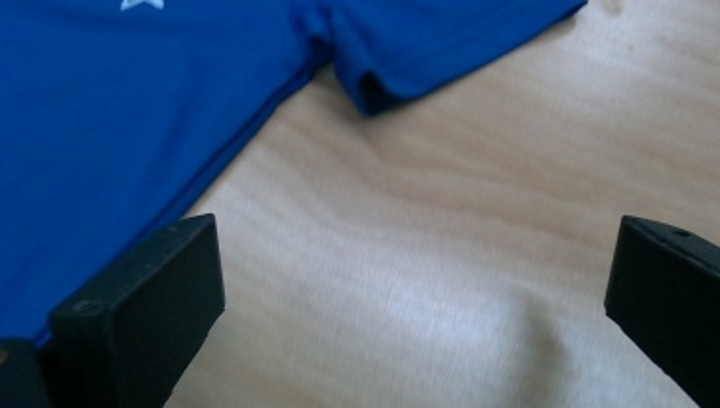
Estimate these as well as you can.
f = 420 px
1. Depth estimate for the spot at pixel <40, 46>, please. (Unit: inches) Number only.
6.5
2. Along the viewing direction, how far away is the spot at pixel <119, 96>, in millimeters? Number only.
153
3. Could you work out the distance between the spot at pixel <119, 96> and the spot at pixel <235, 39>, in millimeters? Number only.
47
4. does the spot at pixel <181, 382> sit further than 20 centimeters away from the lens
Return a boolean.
False
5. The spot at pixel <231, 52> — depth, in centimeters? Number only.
16.0
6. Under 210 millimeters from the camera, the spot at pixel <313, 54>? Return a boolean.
True
